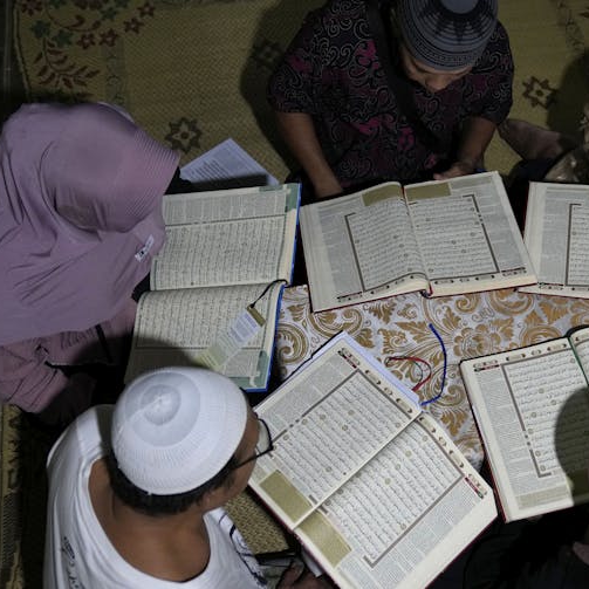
In the real world, how wide is the white kufi cap seen at (177, 429) in metres? Leave out the unit.

0.17

Which of the two, the lavender hijab seen at (60, 224) or the white kufi cap seen at (177, 429), is further from the camera?

lavender hijab

How far does the open quran seen at (577, 405) lie from the point of view of this shot in metres? Leave out the unit.

1.43

